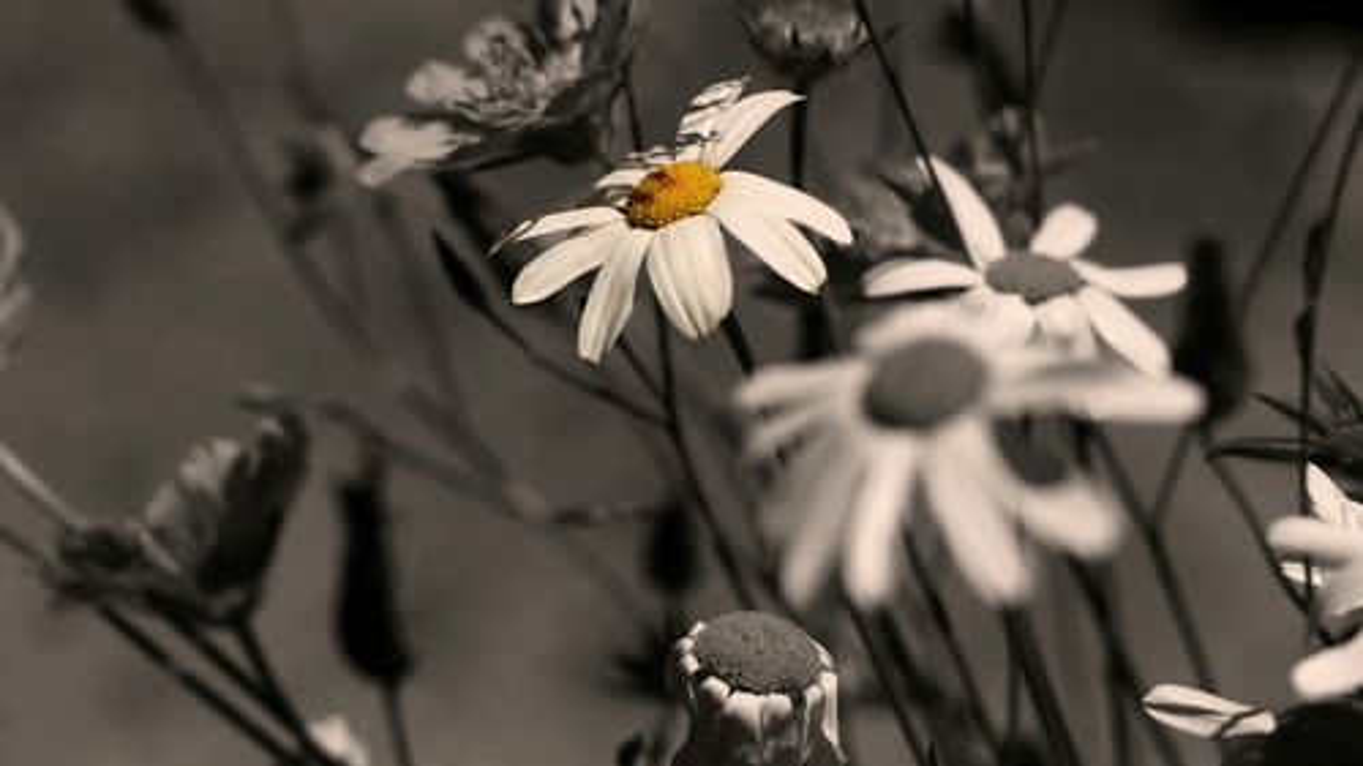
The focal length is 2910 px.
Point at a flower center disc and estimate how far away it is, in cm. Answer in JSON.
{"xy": [759, 652], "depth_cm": 33.3}
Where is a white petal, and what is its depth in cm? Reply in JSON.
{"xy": [1097, 393], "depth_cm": 25.3}
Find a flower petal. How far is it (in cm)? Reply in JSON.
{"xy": [974, 519], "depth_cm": 24.4}
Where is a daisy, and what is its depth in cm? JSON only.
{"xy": [936, 453], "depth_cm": 25.2}
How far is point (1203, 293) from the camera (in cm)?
43.9
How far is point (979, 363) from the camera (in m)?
0.258
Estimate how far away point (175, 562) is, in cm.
40.6
